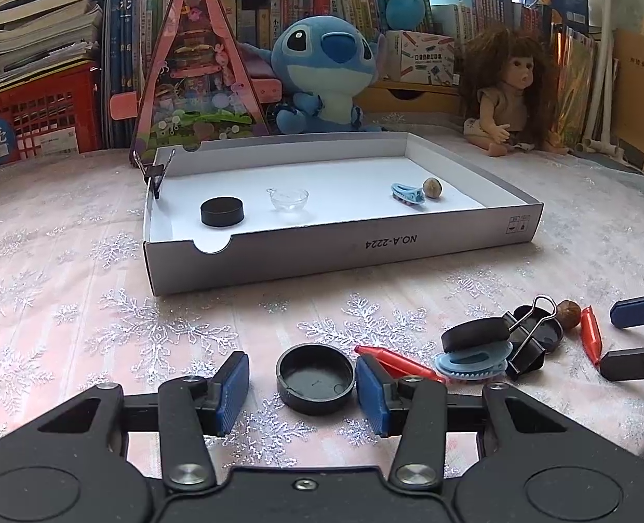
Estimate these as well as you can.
**Question:** I'd like to know the distance between the blue clip at 407,193 and the black round cap at 315,380. No need to be exact.
**Answer:** About 22 centimeters

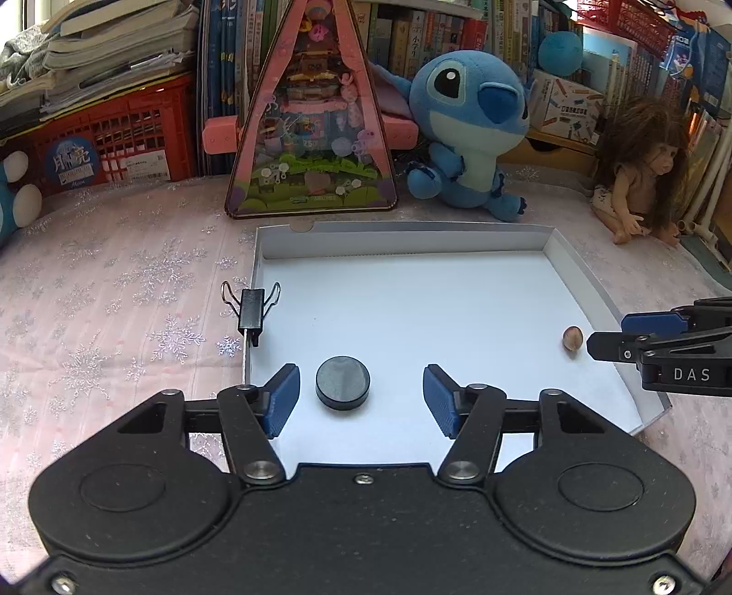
**Question:** I'd like to know the distance between the black binder clip at 251,308 and the red crate at 115,137. No need to be exact.
**Answer:** About 33 centimeters

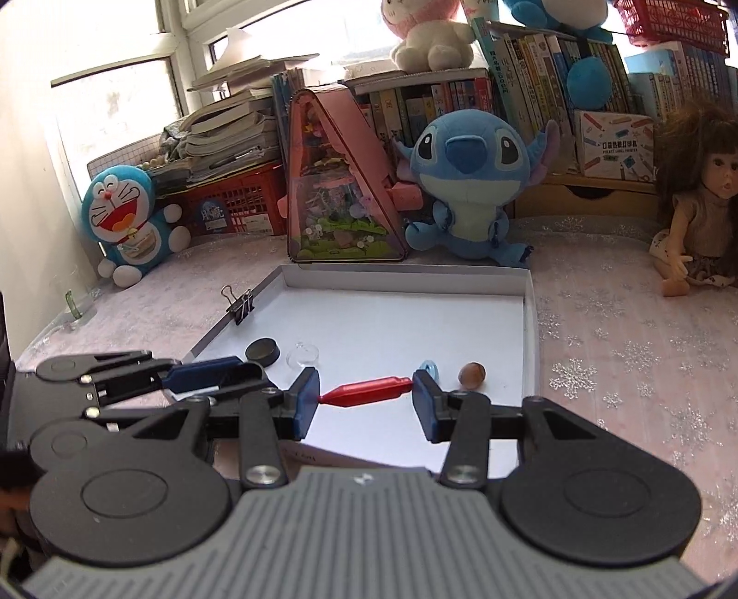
**Question:** I'd like to know the distance between the spot at 544,238 and the brown nut at 472,372. No need to be exact.
**Answer:** About 27 centimeters

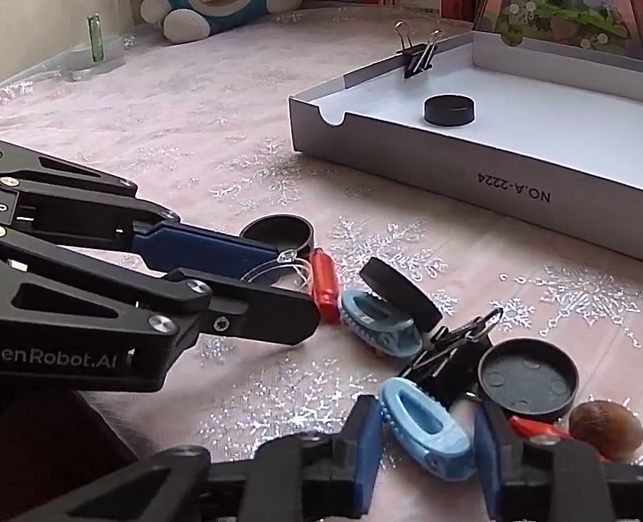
**Question:** I'd like to know the distance between the brown walnut at 606,431 and the glossy red cylinder at 325,278. No need to be exact.
**Answer:** About 12 centimeters

